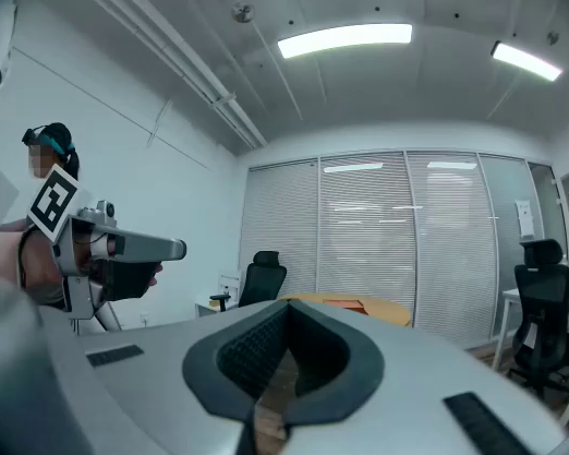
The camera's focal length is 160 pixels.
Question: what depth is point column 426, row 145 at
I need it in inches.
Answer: Depth: 60.0 inches.

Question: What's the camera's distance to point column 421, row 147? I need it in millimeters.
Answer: Depth: 1518 millimeters.

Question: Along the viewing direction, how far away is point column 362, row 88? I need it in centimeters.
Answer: Estimated at 187.3 centimeters.

